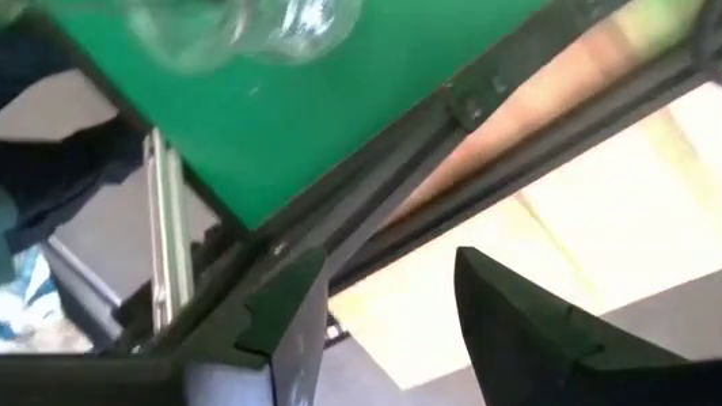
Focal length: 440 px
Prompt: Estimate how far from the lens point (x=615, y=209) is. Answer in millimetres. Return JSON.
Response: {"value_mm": 253}

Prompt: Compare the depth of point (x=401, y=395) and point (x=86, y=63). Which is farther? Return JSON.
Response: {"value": "point (x=401, y=395)"}

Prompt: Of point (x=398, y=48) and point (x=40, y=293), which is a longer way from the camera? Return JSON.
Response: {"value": "point (x=40, y=293)"}

